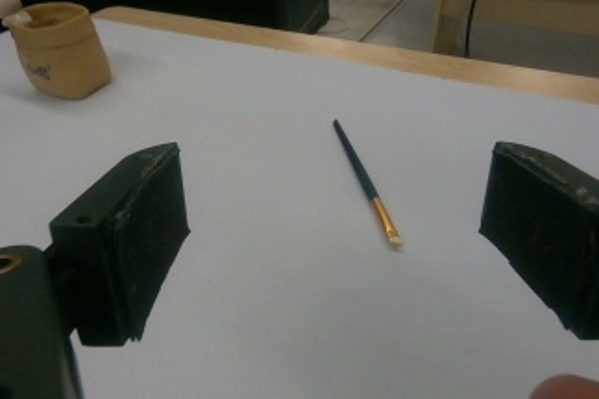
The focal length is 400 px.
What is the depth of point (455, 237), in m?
0.260
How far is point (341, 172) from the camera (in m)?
0.315
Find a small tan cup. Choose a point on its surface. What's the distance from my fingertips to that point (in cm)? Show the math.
Where the fingertips would meet: at (337, 208), depth ≈ 11.2 cm
Small tan cup: at (63, 58), depth ≈ 38.9 cm
Ahead = object depth - fingertip depth = 38.9 - 11.2 = 27.7 cm
Right of the fingertips ≈ -24.5 cm
Down from the fingertips ≈ -12.6 cm
Total distance = sqrt(ahead^2 + right^2 + down^2) = sqrt(27.7^2 + (-24.5)^2 + (-12.6)^2) = 39.1 cm
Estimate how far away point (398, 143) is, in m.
0.340
